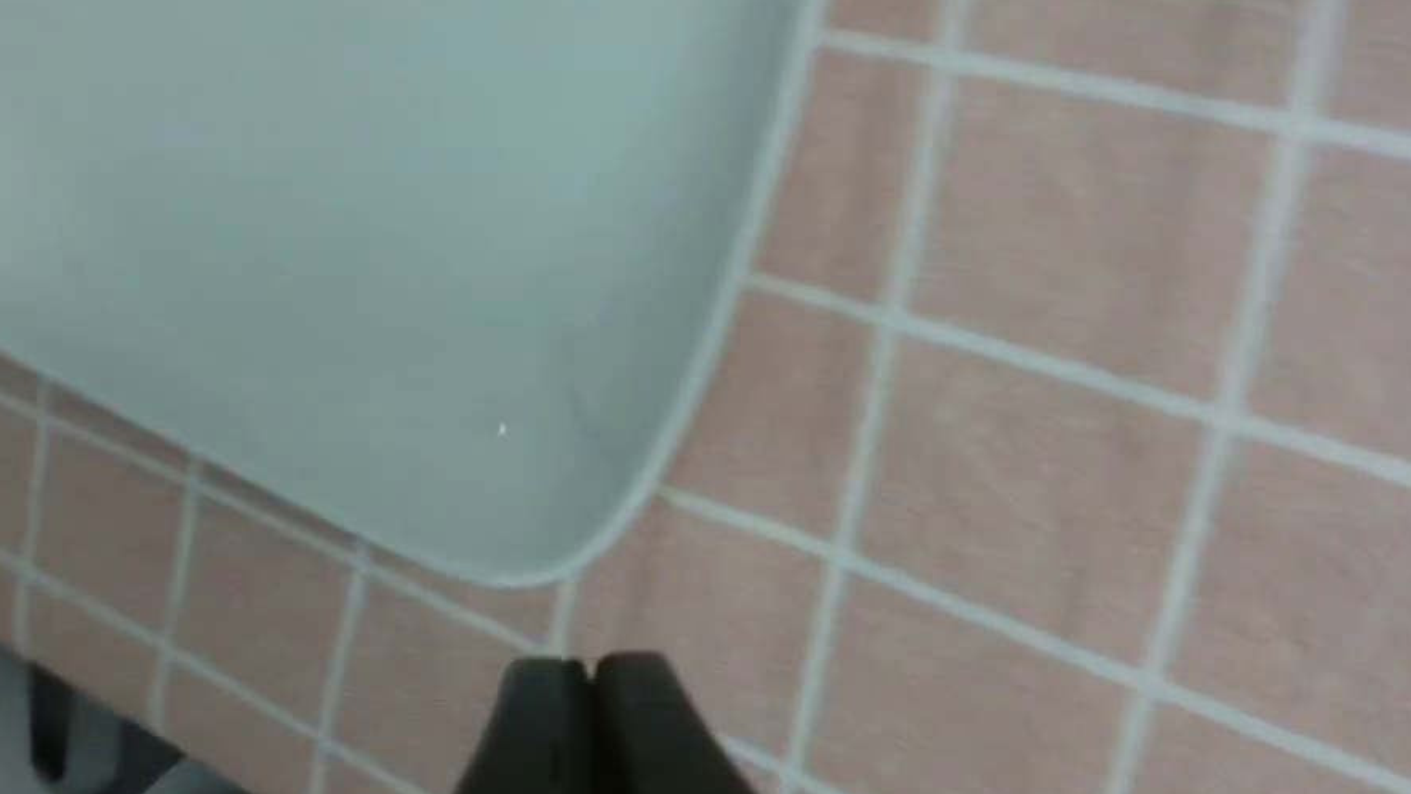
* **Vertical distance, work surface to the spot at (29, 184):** 1.8 cm
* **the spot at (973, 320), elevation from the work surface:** 0.0 cm
